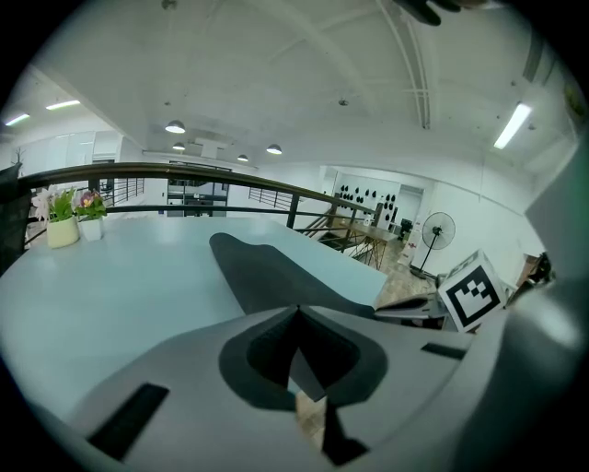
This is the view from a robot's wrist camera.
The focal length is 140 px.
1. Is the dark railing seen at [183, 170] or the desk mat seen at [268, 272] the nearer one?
The desk mat.
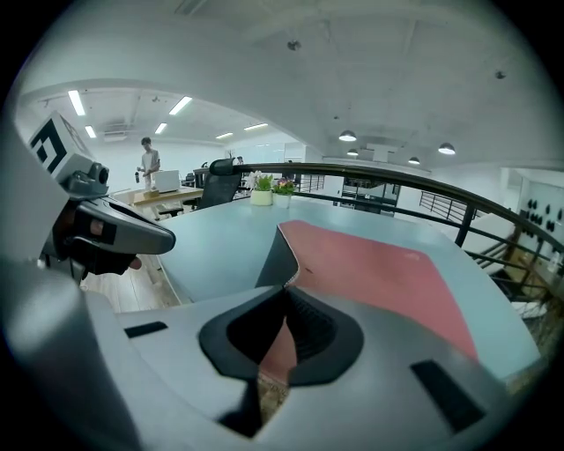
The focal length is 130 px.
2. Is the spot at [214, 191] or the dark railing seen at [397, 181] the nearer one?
The dark railing seen at [397, 181].
